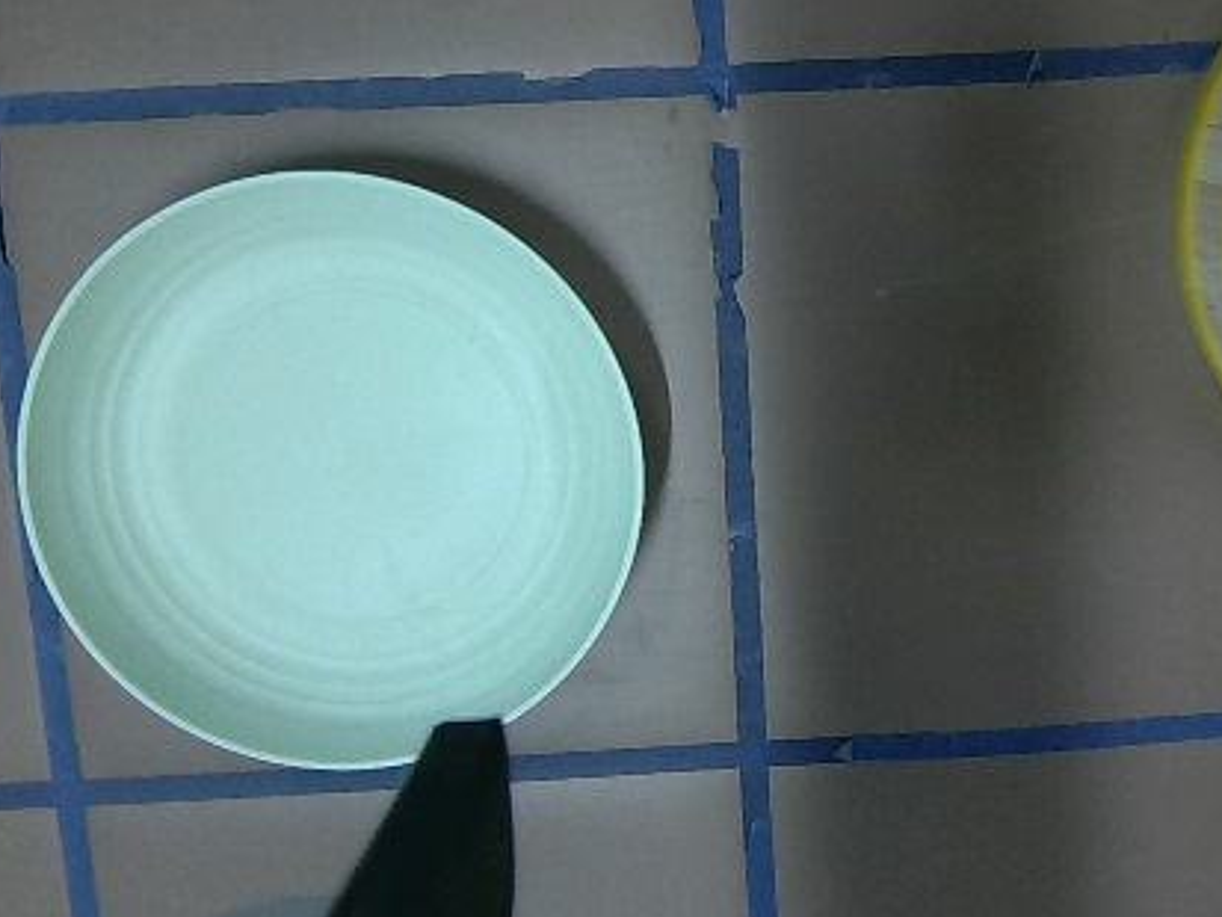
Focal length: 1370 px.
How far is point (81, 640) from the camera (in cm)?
44.7
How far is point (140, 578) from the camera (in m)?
0.464
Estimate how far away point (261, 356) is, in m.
0.462
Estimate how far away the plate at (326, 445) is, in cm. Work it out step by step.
Physical size ≈ 19.9 cm
Edges: (45, 581), (610, 352)
Apparent size = sqrt((610 - 45)^2 + (581 - 352)^2) = 610 px
Distance = focal length * physical size / apparent size = 1370 * 19.9 / 610 = 44.7 cm
